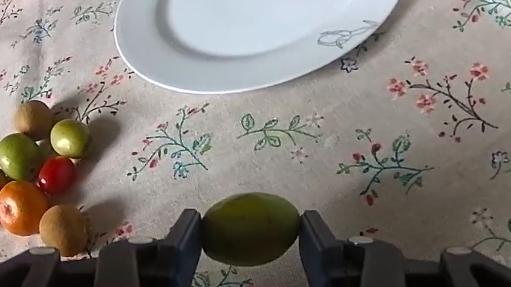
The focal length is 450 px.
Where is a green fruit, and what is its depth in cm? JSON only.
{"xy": [245, 231], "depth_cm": 13.2}
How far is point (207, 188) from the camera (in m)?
0.227
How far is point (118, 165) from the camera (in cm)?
25.0
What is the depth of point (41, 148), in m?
0.280
